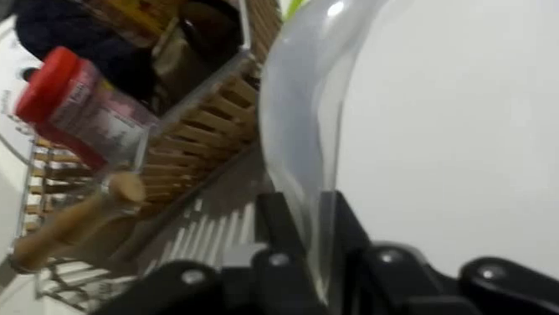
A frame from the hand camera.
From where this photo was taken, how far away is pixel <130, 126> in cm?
46.3 centimeters.
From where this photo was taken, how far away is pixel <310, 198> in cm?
15.9 centimeters.
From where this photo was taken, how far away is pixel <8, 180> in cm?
53.2 centimeters.
